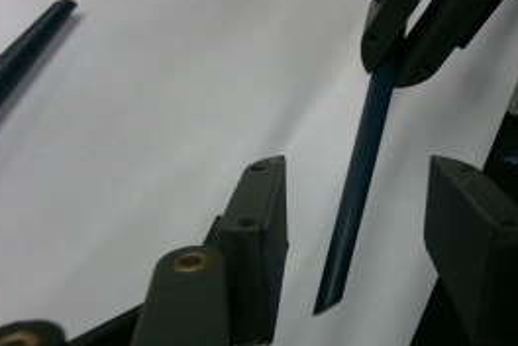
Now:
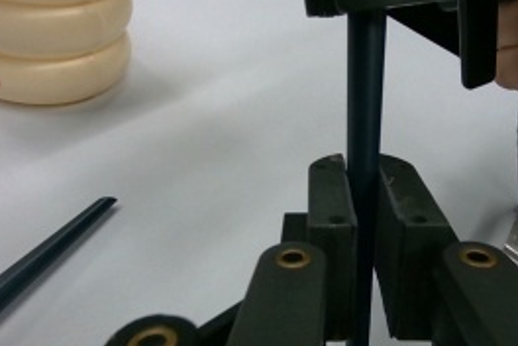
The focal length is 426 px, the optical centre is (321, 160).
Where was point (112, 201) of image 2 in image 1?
[72, 6]
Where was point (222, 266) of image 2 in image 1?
[220, 69]
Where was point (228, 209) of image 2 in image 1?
[216, 7]
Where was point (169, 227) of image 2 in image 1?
[149, 32]
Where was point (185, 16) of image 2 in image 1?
out of view
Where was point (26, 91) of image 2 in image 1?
out of view
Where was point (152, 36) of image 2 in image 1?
out of view
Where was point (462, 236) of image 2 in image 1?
[493, 17]
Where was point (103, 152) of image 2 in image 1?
out of view
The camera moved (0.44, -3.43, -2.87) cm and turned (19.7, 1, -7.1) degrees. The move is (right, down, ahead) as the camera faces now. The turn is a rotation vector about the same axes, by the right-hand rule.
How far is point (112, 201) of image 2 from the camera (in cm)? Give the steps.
Same point in image 1: (72, 6)
Lens distortion: small
With the camera's turn undone = (72, 6) rotated by (-19.7, -1, 7.1) degrees = (91, 130)
Shift in y = 130 - 201 = -71 px
Pixels from centre = 130 - 160 = -30 px
Depth = (focal length * move down - pixels from centre * move ahead) / shift = (426 * (-3.43) - (-30) * (-2.87)) / (-71) = (-1461.18 - 86.1) / (-71) = -1547.28 / (-71) = 21.8 cm
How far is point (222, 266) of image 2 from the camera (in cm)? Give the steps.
Same point in image 1: (220, 69)
Lens distortion: small
With the camera's turn undone = (220, 69) rotated by (-19.7, -1, 7.1) degrees = (217, 205)
Shift in y = 205 - 266 = -61 px
Pixels from centre = 205 - 160 = 45 px
Depth = (focal length * move down - pixels from centre * move ahead) / shift = (426 * (-3.43) - 45 * (-2.87)) / (-61) = (-1461.18 - (-129.15)) / (-61) = -1332.03 / (-61) = 21.8 cm
